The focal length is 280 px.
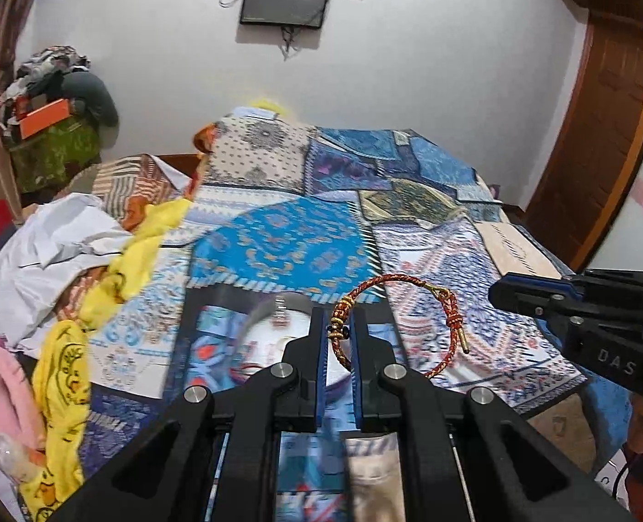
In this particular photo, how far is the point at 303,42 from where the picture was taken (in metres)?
1.08

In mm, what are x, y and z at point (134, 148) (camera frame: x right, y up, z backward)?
(-1105, 628, -1279)

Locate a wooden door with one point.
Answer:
(605, 125)

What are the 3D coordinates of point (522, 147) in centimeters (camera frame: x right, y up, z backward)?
(149.4, 83.4, -158.4)

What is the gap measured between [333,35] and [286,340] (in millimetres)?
1442

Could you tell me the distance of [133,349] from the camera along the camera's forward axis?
0.777ft

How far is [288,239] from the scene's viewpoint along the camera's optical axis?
14.00 inches

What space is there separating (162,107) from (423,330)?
62.73 inches

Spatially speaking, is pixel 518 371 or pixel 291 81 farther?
pixel 291 81

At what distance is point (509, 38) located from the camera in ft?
3.37

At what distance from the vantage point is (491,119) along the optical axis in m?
1.43

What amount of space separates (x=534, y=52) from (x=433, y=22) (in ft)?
2.74

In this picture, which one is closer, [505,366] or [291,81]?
[505,366]

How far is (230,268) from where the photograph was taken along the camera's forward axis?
28.8 cm

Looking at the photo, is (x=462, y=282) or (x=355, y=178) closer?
(x=462, y=282)

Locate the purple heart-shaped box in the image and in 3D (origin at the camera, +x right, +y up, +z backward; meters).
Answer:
[289,317], at (-0.028, -0.050, -0.246)

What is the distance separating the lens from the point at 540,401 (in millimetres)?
154

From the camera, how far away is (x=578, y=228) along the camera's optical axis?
1.29m

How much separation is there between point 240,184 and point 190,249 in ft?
0.98
